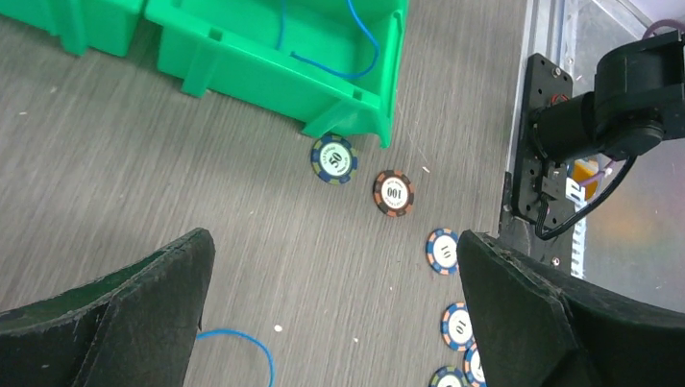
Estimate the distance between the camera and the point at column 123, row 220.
10.1 inches, roughly.
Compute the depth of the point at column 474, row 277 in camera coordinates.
Roughly 5.2 inches.
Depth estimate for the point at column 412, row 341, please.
Roughly 13.2 inches.
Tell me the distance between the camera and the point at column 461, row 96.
I'd say 16.3 inches.
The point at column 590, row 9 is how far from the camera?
Somewhere near 21.9 inches.
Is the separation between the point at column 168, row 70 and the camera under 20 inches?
yes
